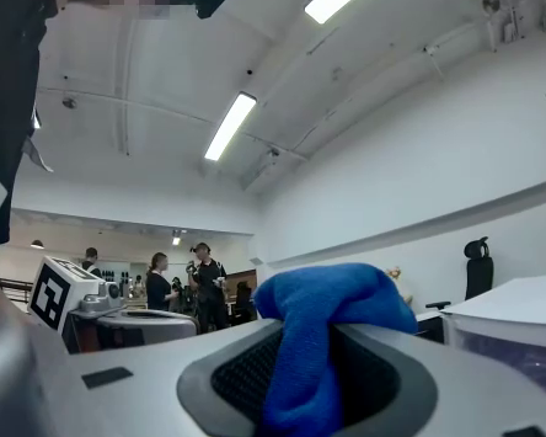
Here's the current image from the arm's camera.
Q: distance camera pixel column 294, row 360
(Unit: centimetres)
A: 7.8 cm.
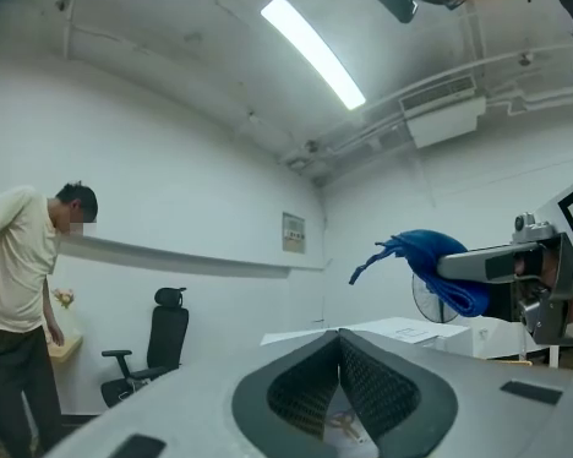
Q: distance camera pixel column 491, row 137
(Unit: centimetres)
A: 134.4 cm.
